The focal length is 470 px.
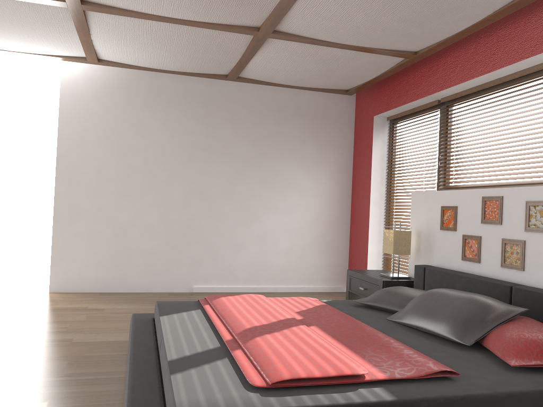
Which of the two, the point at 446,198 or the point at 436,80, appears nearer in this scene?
the point at 446,198

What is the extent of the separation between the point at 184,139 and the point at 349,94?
197cm

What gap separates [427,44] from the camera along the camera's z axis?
383cm

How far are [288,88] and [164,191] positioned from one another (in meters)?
1.92

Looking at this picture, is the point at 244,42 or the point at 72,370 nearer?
the point at 72,370

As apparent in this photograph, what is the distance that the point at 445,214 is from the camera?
153 inches

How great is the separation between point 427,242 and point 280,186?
6.66 feet

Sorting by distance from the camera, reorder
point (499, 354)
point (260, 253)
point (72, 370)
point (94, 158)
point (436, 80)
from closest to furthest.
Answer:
1. point (499, 354)
2. point (72, 370)
3. point (436, 80)
4. point (94, 158)
5. point (260, 253)

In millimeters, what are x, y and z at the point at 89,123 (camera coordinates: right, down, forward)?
(-1949, -860, 5033)

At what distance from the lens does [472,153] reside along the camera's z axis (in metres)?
4.10

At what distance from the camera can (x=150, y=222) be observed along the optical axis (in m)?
5.20

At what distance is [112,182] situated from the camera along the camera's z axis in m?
5.09

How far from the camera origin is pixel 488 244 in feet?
11.1

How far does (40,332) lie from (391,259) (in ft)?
11.5

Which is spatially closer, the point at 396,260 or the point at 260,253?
the point at 396,260

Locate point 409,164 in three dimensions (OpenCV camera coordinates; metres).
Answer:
(1.48, -0.43, 5.07)

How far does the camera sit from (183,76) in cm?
530

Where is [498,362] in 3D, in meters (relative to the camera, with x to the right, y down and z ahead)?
(1.05, 0.74, 2.19)

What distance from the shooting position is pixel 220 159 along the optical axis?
5.41 metres

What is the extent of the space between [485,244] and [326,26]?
6.48 feet

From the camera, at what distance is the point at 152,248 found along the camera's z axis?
17.1ft

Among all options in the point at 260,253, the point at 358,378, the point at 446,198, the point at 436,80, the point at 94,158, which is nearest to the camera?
the point at 358,378

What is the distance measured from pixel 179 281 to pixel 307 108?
8.35 ft
